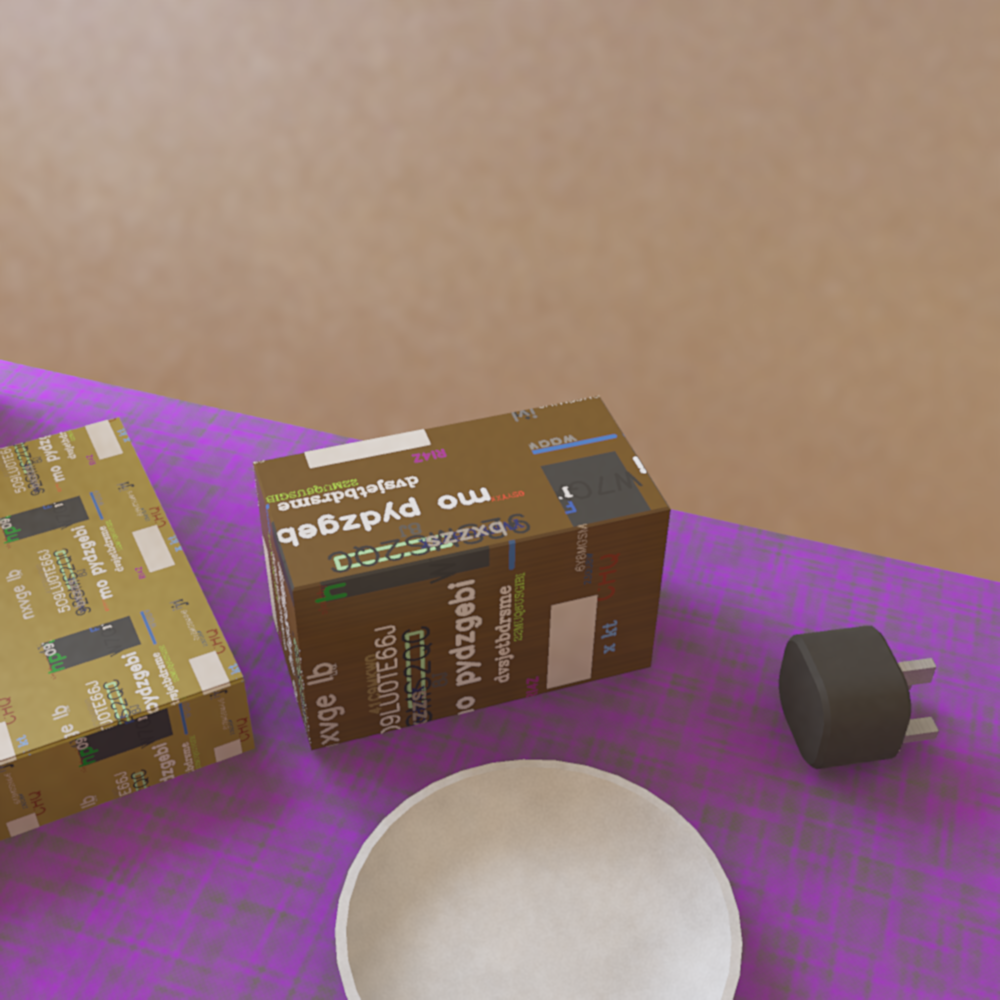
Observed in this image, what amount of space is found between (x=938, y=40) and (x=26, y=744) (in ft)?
1.590

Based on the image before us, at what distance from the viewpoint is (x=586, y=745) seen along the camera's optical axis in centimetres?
48.3

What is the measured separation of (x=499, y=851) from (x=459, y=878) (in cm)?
1.6

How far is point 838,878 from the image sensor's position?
44.5 cm

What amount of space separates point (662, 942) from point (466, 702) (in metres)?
0.110

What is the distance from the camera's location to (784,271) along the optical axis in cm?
72.7

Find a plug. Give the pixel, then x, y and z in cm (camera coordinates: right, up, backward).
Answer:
(850, 697), at (11.3, -6.4, -45.3)

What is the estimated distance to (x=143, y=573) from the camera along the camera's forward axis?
1.616 ft

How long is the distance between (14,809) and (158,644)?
0.223ft

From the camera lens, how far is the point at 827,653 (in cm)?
46.5

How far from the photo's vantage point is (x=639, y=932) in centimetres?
42.5

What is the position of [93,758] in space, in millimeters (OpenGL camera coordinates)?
(-130, -82, -447)

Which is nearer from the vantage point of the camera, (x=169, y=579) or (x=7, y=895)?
(x=7, y=895)

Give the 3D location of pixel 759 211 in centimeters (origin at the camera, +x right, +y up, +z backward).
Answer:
(13.1, 14.6, -71.0)

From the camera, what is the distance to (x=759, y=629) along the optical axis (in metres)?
0.525

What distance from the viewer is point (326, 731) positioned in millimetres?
475

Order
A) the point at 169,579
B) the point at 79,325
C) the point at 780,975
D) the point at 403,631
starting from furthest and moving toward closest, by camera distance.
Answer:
the point at 79,325
the point at 169,579
the point at 403,631
the point at 780,975
